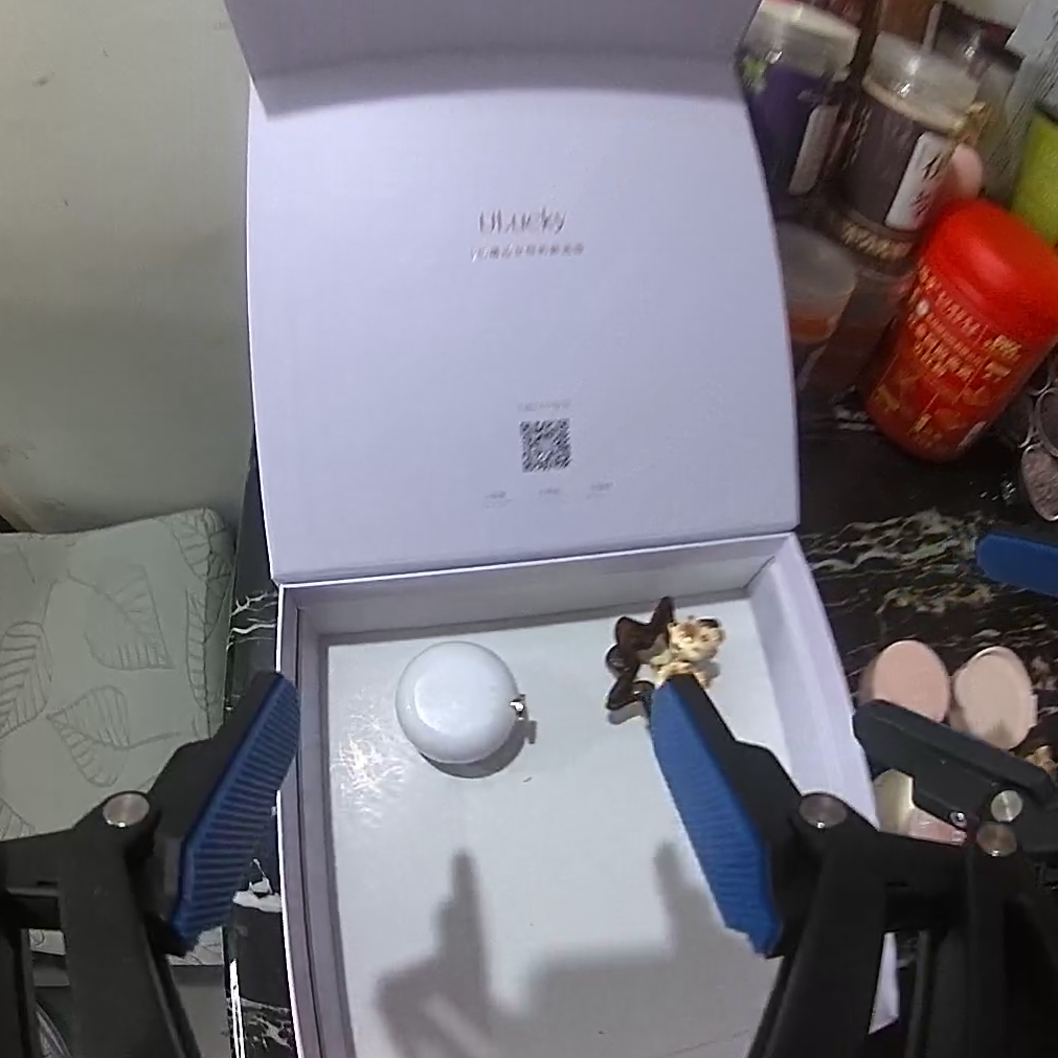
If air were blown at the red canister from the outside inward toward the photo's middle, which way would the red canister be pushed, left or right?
Left.
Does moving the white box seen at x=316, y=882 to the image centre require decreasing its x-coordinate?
No.
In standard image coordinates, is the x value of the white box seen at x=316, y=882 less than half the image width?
Yes.
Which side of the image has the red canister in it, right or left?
Right.
